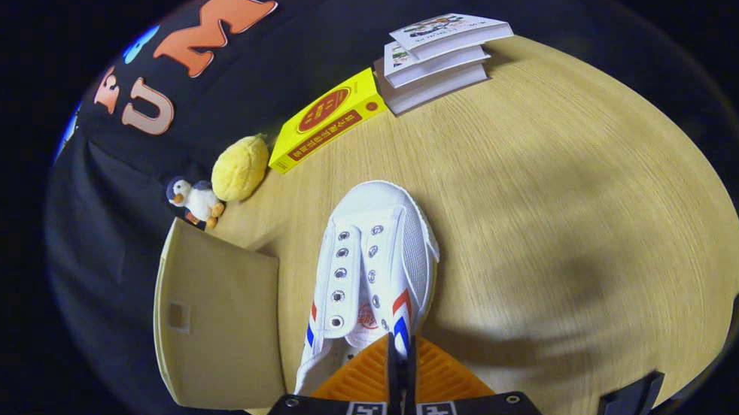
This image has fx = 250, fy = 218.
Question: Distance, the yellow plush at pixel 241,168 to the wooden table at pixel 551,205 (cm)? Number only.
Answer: 56.5

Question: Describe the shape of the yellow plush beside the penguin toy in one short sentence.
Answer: The yellow plush is roundish, like a slightly stretched ball.

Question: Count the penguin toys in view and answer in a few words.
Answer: Just one penguin toy.

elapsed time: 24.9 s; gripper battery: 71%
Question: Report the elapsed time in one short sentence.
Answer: The elapsed time is 24.9 s.

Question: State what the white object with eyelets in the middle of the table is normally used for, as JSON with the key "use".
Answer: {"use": "wearing on a foot"}

